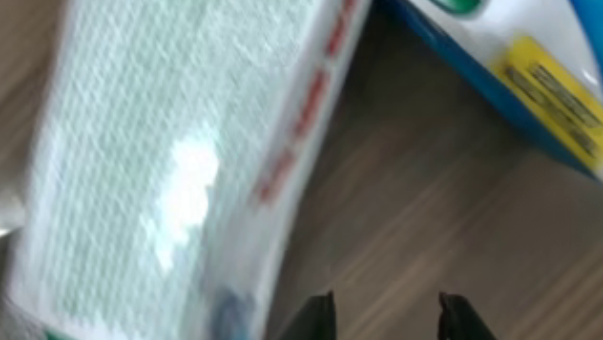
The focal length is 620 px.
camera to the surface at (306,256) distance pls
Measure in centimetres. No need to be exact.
17 centimetres
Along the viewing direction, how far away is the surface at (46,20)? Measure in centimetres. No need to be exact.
16 centimetres
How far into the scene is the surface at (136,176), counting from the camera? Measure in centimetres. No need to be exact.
12 centimetres
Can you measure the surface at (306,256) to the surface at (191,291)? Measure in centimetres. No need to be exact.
5 centimetres
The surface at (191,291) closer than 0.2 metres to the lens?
Yes
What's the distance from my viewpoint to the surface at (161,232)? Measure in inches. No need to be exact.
5 inches
